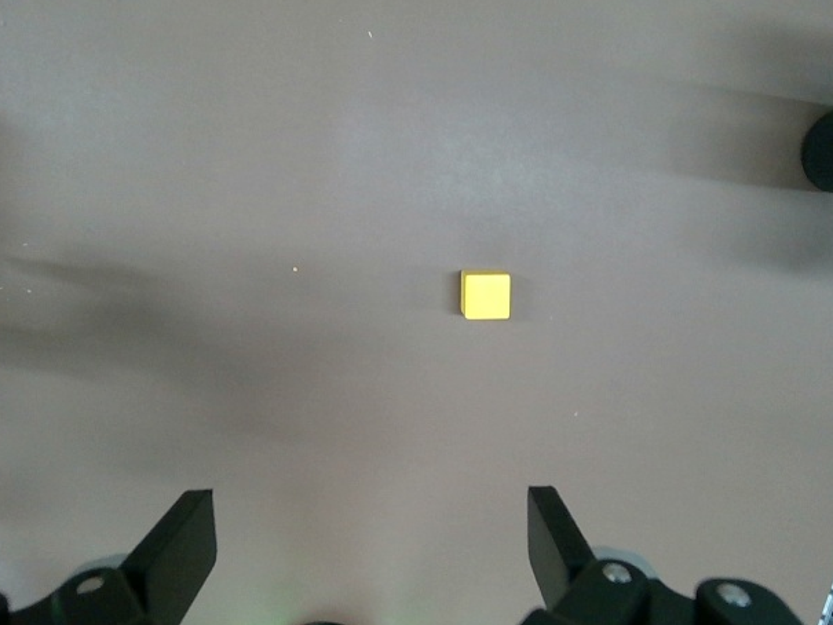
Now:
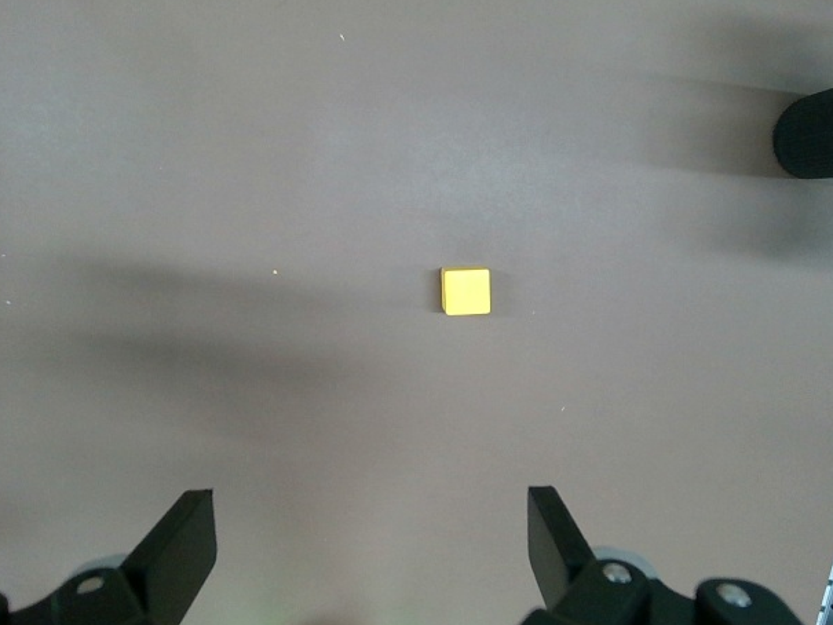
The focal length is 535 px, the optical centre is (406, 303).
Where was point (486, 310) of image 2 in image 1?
[505, 315]
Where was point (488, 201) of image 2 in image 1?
[510, 205]
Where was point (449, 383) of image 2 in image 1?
[464, 384]
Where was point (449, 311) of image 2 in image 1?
[468, 315]
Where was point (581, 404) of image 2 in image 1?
[594, 409]
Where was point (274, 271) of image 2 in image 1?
[294, 269]
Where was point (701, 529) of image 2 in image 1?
[707, 536]
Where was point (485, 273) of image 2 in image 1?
[506, 278]
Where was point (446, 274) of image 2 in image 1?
[467, 278]
